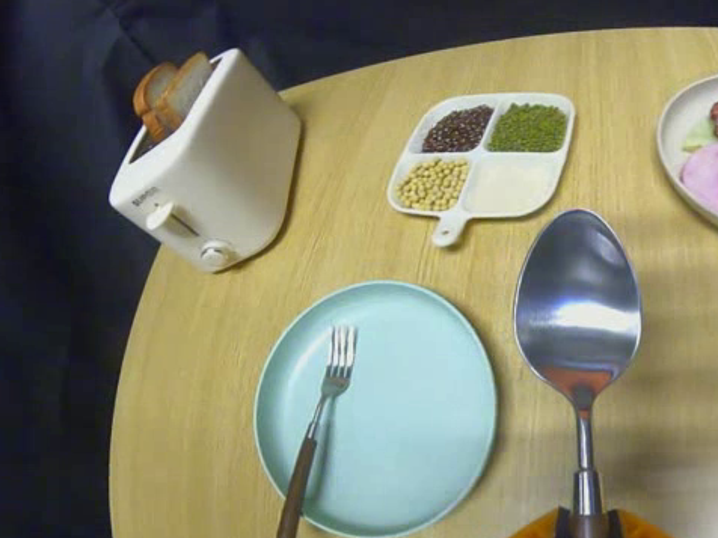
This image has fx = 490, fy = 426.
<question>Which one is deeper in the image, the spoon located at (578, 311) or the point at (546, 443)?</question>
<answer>The point at (546, 443).</answer>
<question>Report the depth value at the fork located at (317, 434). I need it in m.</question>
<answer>0.370 m.</answer>
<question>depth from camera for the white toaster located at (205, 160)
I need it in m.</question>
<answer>0.422 m.</answer>
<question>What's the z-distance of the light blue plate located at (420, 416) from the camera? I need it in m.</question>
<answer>0.334 m.</answer>
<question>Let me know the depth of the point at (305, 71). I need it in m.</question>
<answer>0.849 m.</answer>
